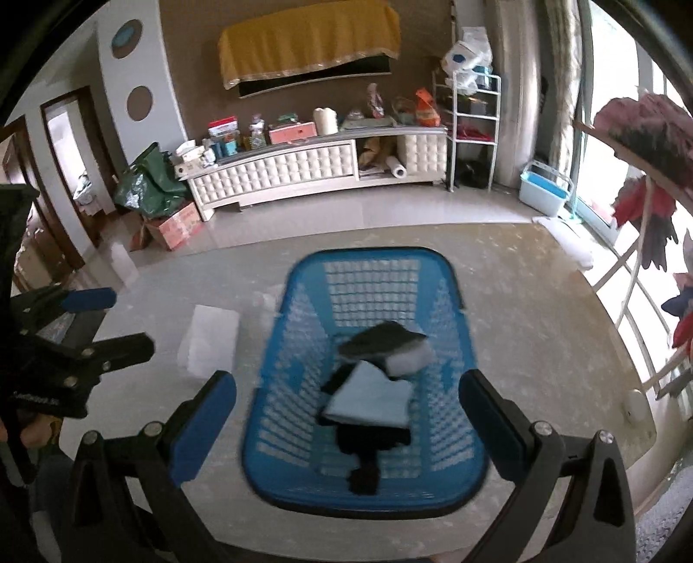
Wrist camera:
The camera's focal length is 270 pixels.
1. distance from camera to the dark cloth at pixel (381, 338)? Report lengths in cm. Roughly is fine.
32 cm.
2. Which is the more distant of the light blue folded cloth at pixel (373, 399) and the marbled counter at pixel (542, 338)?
The marbled counter.
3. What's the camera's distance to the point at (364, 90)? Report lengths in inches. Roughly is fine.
55 in.
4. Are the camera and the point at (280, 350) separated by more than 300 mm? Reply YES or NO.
NO.
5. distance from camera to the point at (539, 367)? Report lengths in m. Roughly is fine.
0.30 m.
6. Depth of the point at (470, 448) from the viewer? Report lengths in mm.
159 mm.
